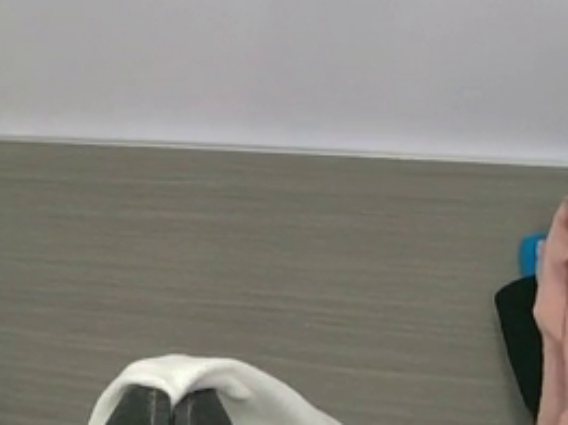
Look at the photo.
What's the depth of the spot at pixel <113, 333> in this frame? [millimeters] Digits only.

657

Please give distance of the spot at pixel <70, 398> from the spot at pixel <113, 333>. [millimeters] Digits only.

62

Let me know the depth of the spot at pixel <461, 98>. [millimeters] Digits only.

687

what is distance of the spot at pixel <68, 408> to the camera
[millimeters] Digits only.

621

